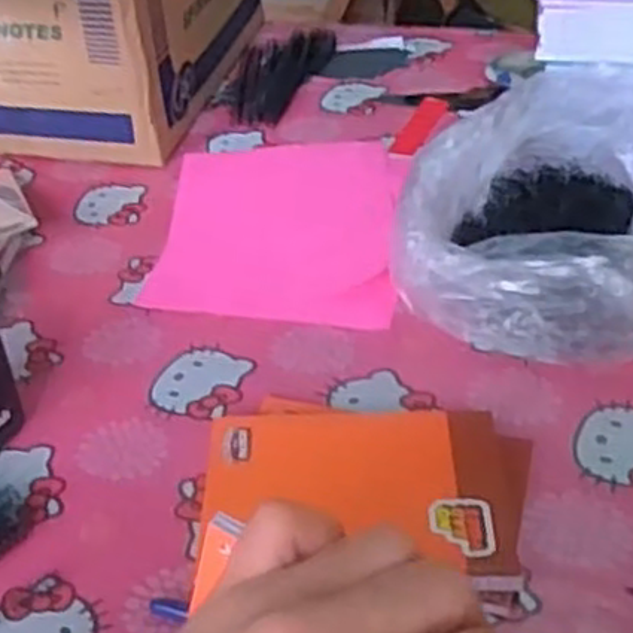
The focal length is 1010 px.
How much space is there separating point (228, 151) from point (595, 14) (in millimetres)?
410

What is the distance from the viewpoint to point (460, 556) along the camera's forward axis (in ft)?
2.053

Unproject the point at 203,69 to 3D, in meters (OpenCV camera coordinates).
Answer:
(-0.137, -0.298, 1.209)

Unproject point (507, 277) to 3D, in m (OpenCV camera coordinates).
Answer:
(0.142, -0.029, 0.768)

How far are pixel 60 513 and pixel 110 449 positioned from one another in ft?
0.225

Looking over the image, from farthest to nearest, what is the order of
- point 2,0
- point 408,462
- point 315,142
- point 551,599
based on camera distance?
point 315,142, point 2,0, point 408,462, point 551,599

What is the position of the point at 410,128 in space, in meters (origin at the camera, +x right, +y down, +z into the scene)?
(0.103, -0.207, 1.126)

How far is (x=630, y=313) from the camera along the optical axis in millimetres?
753

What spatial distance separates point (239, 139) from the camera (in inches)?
45.19

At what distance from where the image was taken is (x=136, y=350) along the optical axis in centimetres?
83.7

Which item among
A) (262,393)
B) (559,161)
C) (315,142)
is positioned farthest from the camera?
(315,142)

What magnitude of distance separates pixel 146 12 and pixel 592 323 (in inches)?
21.56

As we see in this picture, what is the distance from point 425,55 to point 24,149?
515 millimetres

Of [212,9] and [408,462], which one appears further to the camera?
[212,9]

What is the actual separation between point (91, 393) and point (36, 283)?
0.188 meters

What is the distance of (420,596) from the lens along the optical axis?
253 mm

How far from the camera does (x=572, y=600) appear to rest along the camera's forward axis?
617mm

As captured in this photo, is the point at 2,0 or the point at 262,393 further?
the point at 2,0

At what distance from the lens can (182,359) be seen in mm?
822

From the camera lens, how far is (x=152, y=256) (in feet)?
3.105

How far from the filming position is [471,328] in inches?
31.55

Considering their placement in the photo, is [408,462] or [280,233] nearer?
[408,462]

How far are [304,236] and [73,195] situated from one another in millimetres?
265
